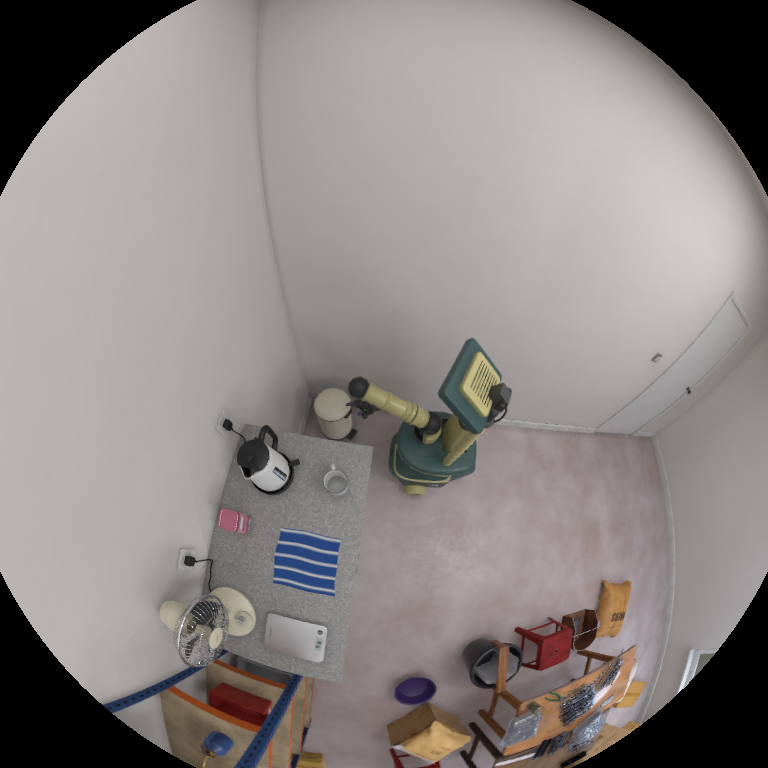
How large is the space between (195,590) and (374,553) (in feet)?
3.870

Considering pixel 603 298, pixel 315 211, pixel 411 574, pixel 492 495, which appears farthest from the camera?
pixel 492 495

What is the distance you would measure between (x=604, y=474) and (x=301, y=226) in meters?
3.178

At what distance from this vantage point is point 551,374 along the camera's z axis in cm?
148.3

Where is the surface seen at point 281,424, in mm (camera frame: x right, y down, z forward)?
(-630, 249, 1485)

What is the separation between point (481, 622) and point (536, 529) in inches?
33.33

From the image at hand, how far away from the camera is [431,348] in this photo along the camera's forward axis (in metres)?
1.450

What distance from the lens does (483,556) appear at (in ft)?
4.823

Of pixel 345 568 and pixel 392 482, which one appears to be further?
pixel 392 482

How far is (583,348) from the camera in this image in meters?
1.242

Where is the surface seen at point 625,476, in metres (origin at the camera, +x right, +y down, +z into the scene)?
(2.647, 1.014, 1.804)

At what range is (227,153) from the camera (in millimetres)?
471

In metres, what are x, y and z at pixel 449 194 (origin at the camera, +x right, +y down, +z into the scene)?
(0.240, -0.695, 0.746)

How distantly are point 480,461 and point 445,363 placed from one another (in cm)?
91.6

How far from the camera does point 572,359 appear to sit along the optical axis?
133.5 centimetres

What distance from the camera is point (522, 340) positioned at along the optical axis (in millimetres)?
1291

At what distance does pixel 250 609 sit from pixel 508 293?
170.1 cm

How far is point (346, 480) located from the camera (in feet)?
2.815

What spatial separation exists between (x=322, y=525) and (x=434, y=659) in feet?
4.882

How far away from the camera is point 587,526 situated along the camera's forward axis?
1.547 metres

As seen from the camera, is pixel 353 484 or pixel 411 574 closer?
pixel 353 484

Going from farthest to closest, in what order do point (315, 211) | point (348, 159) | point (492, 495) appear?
point (492, 495), point (315, 211), point (348, 159)

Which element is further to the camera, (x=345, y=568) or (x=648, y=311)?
(x=648, y=311)
